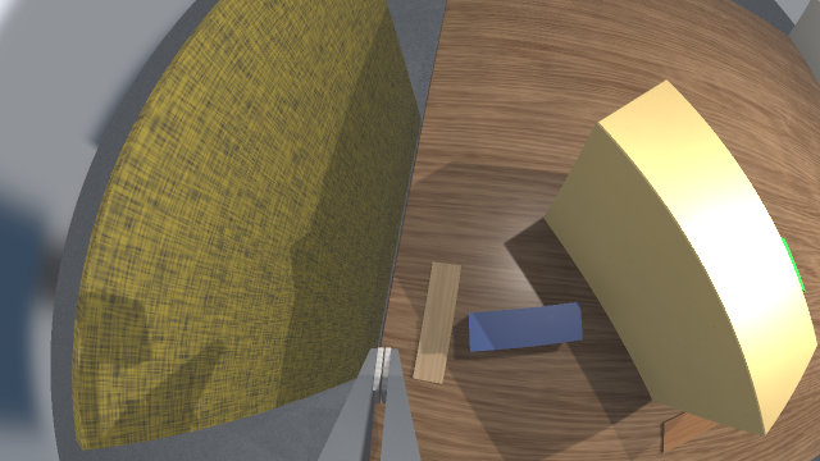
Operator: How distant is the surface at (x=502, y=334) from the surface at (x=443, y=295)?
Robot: 6.9 cm
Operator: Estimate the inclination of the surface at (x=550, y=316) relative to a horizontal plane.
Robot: 0 deg
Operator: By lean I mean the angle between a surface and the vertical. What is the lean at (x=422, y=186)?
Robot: 90 deg
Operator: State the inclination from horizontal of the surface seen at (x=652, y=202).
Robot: 89 deg
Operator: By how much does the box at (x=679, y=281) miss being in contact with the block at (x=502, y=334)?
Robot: 3.0 cm
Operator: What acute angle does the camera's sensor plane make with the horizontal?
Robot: 21 deg
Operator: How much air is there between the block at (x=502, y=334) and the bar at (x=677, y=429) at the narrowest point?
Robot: 14.6 cm
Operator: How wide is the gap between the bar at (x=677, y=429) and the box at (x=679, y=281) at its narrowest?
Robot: 3.0 cm
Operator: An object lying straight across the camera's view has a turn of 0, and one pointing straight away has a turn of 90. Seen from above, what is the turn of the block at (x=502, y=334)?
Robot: 1 deg
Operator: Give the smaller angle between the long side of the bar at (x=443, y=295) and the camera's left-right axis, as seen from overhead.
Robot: 80 deg
